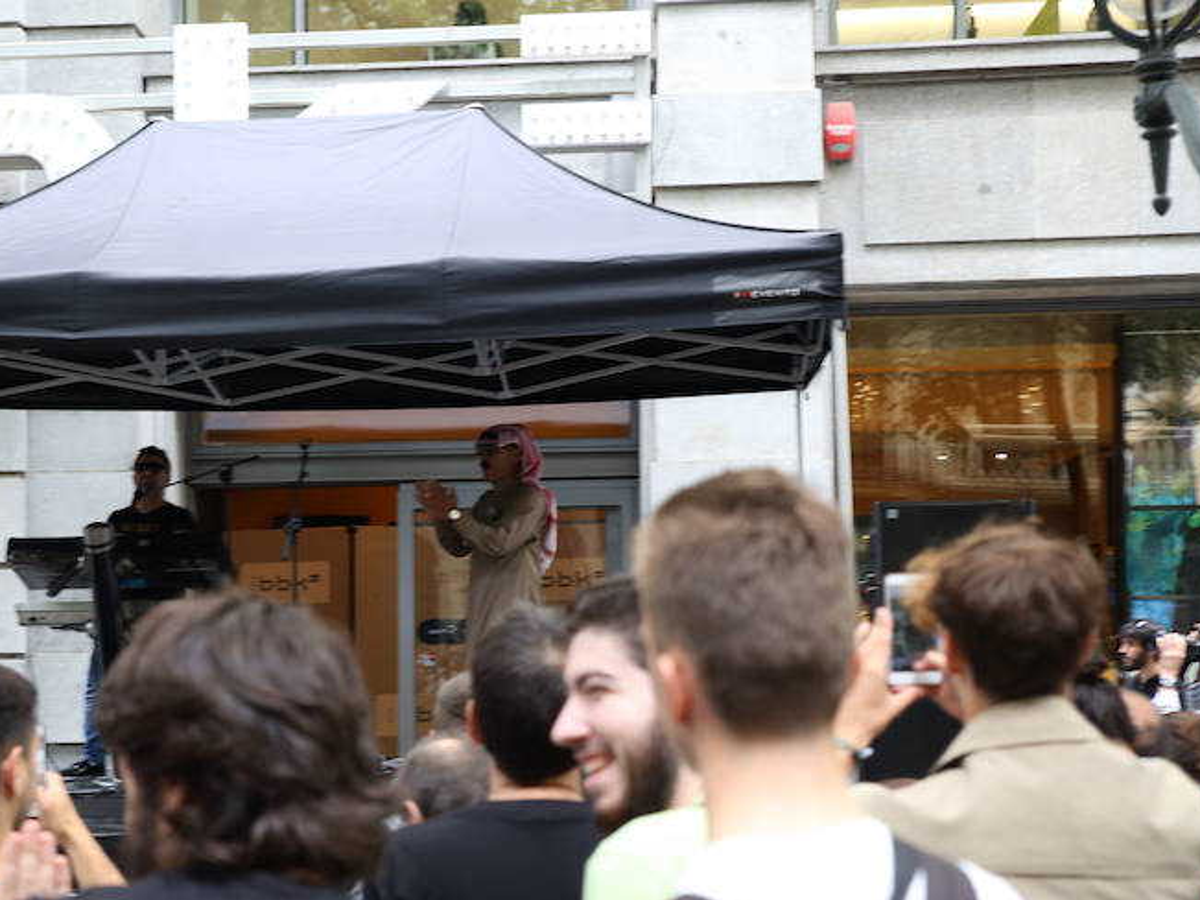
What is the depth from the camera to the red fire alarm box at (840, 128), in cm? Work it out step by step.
Opposite edges: (840, 100), (840, 164)
Real size parallel to the image plane: about 36.4 cm
Size in the image = 164 - 100 = 64 px
Focal length: about 1670 px
Depth = focal length * real size / size in the image = 1670 * 36.4 / 64 = 949.8 cm
